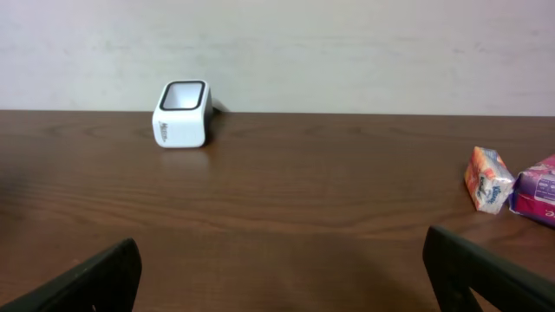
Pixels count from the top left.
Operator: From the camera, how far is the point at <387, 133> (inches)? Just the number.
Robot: 20.5
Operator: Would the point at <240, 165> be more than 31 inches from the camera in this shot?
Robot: No
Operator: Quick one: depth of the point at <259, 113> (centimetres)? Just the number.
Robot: 61.7
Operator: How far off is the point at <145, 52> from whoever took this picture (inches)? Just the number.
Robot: 22.5
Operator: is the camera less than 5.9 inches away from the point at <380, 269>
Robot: No
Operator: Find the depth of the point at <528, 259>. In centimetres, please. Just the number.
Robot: 28.1
